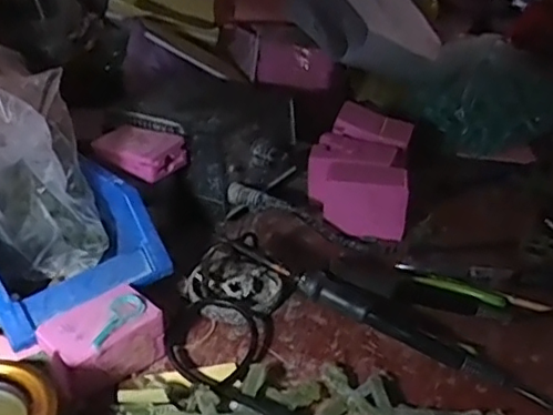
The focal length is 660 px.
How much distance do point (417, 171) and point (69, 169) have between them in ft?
1.085

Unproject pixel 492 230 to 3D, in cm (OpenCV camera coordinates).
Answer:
(18.7, 2.0, 56.8)

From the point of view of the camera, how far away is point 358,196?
1.790ft

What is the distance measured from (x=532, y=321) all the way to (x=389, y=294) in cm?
10.3

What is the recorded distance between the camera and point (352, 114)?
0.618 m

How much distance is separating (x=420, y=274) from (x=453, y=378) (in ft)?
0.337

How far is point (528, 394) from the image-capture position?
41.3 centimetres

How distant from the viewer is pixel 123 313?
41.7cm

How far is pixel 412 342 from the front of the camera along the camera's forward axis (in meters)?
0.434

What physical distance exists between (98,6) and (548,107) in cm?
55.3

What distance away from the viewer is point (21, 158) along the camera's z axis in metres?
0.431

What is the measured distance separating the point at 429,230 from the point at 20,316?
0.336 m

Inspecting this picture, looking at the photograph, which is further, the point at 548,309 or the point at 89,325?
the point at 548,309

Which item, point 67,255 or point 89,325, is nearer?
point 89,325

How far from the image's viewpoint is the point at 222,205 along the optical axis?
55.5 cm

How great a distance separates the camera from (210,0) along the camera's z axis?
87.1 cm

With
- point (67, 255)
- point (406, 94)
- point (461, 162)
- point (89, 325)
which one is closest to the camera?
point (89, 325)

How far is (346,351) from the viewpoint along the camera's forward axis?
44.7 cm

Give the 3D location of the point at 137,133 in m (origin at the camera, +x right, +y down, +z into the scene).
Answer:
(-0.116, -0.062, 0.550)

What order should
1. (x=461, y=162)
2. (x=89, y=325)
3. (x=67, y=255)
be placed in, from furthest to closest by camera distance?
1. (x=461, y=162)
2. (x=67, y=255)
3. (x=89, y=325)

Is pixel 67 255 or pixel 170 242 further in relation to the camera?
pixel 170 242

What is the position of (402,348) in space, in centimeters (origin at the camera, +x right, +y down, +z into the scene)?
(8.5, 9.5, 44.4)

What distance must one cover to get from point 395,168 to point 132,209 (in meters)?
0.225
